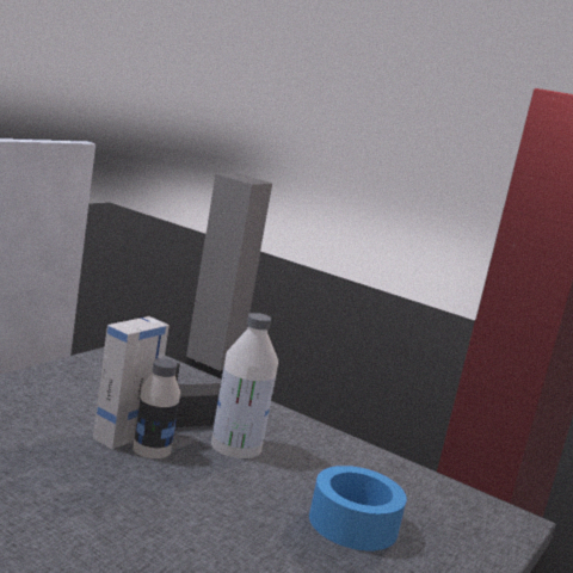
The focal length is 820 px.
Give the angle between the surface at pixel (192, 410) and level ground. 90°
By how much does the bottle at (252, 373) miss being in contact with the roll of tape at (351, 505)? 5.0 in
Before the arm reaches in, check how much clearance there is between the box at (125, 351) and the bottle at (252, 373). 3.2 in
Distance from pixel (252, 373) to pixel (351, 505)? 8.8 in
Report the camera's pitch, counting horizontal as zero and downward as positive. 15°
